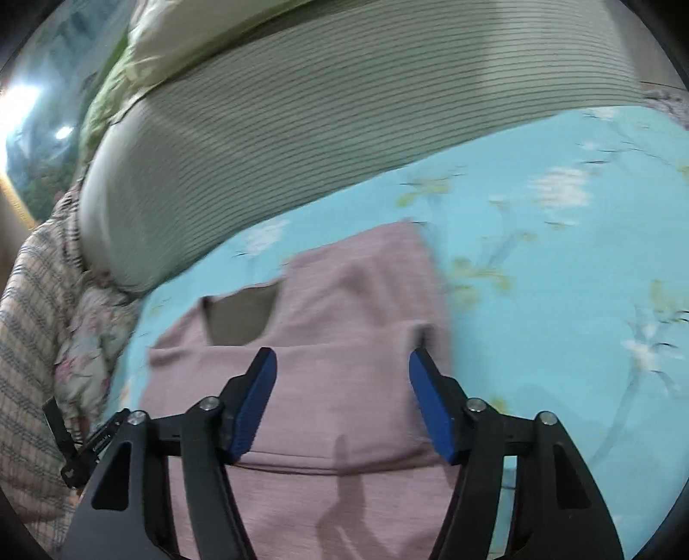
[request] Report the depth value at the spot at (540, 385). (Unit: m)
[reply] 0.132
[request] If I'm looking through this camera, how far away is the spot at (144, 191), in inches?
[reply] 15.1
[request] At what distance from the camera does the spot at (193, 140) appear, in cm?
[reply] 32.8
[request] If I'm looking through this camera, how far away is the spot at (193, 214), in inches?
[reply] 16.8
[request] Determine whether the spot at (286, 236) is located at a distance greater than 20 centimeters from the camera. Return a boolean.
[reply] true
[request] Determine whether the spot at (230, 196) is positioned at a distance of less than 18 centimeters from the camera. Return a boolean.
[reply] false
